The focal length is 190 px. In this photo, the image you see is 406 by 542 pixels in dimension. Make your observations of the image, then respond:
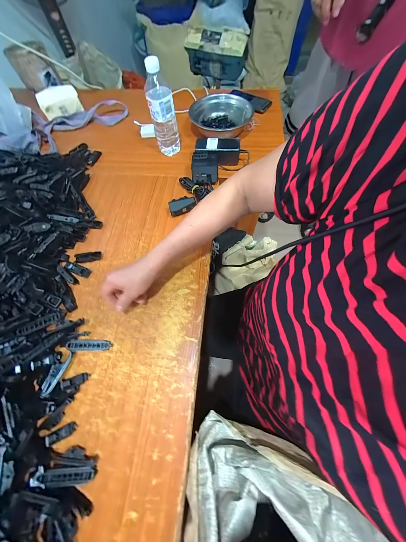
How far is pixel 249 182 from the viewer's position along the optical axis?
30.7 centimetres

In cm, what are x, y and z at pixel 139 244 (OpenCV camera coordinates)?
(-16.1, -6.7, 48.2)

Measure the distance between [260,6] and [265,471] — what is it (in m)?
2.96

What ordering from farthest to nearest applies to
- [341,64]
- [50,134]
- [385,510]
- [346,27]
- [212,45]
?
[212,45] → [50,134] → [341,64] → [346,27] → [385,510]

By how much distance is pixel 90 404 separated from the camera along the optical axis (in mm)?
347

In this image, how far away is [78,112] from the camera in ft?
2.25

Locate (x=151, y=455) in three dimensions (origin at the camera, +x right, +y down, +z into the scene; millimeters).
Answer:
(-85, 305, 313)

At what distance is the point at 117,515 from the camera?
286 mm

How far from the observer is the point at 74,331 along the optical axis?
0.39 m

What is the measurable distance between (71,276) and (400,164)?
1.767 ft

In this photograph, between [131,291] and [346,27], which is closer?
[131,291]

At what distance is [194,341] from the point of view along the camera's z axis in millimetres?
381

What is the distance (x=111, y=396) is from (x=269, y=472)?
0.29m

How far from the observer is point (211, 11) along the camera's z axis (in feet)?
4.71

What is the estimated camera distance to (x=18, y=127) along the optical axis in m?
0.62

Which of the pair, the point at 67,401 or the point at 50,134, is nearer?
the point at 67,401

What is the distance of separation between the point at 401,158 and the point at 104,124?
880 mm

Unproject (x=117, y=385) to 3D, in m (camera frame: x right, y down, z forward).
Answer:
(-0.161, 0.214, 0.356)

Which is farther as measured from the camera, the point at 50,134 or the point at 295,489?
the point at 50,134

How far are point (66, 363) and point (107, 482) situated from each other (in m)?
0.20

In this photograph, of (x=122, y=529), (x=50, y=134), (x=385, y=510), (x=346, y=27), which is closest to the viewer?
(x=385, y=510)

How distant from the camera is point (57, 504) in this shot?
26.9 centimetres

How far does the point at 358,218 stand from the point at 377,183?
0.092 ft
